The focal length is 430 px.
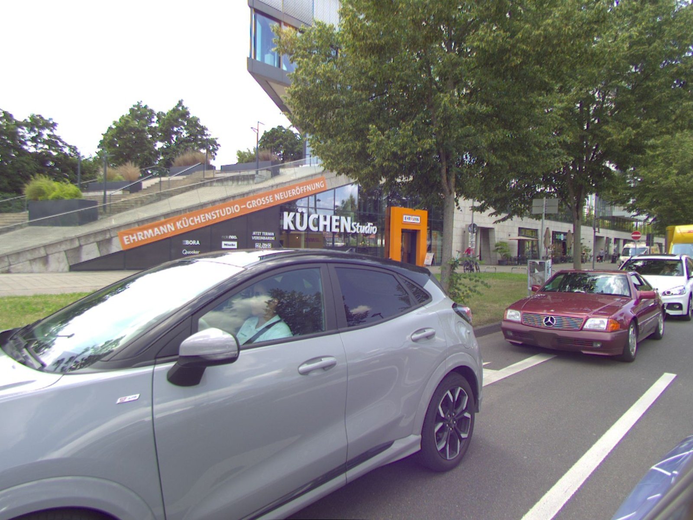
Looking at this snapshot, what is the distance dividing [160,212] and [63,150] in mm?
31195

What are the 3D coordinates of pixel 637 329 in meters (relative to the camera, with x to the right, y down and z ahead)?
(4.32, 0.99, 6.69)

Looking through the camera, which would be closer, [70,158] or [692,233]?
[692,233]

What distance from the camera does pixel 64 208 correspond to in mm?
19231

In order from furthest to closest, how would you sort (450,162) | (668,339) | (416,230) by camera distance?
(416,230) > (450,162) > (668,339)

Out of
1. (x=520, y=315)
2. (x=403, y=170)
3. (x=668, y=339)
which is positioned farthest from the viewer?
(x=403, y=170)

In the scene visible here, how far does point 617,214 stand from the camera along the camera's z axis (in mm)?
73592

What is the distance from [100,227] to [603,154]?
2085cm

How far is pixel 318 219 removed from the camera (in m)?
25.3

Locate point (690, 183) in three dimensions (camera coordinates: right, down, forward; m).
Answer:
(21.69, -4.66, 28.54)

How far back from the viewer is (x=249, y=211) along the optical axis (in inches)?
868

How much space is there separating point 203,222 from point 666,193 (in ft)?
115

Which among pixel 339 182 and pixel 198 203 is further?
pixel 339 182

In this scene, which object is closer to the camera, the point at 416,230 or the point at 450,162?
the point at 450,162

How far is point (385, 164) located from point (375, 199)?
4070 cm

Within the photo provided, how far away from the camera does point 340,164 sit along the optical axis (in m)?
9.78

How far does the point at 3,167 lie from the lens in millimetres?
35108

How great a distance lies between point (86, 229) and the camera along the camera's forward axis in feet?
59.0

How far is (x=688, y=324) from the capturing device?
1012cm

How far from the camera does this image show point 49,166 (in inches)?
1659

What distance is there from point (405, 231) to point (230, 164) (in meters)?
13.7

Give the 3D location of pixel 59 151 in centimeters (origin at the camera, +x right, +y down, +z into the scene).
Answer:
(-2926, -1069, 4207)

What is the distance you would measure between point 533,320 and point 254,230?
1748cm
